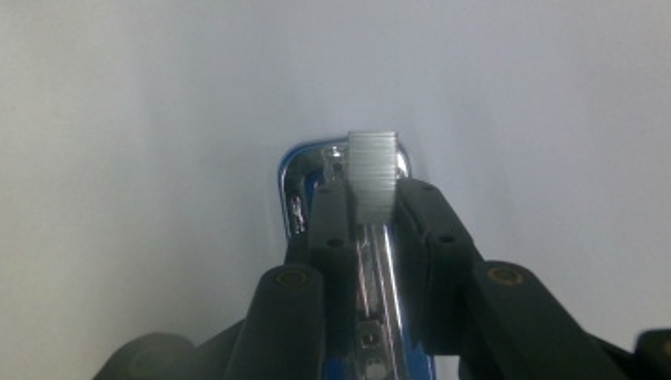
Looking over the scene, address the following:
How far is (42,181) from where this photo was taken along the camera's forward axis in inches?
7.29

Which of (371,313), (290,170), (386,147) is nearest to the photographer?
(386,147)

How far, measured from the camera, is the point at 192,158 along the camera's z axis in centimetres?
18.5

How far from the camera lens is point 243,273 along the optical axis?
7.22 inches

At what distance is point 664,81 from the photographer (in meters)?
0.183

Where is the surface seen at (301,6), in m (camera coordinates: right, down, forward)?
(-0.015, -0.084, 0.186)

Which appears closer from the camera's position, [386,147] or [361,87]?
[386,147]

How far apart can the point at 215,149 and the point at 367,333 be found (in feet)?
0.338

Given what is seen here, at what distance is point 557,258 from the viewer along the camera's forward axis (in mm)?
182

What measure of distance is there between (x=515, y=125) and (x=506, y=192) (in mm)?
31

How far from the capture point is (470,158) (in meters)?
0.183

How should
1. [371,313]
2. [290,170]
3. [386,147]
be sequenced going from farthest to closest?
1. [290,170]
2. [371,313]
3. [386,147]

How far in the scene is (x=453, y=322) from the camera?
7.6 centimetres

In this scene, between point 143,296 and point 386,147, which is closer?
point 386,147

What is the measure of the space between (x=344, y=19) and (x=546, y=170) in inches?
4.47

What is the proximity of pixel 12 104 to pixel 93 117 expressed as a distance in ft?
0.125

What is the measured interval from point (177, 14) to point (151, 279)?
121mm

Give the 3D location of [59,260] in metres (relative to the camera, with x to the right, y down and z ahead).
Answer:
(-0.125, 0.032, 0.184)

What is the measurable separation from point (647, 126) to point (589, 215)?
1.89 inches

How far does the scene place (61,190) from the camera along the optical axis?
0.185 metres

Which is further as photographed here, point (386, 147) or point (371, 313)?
point (371, 313)

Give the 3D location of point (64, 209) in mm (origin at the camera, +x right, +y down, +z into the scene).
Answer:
(-123, 9, 185)

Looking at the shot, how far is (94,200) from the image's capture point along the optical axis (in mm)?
185
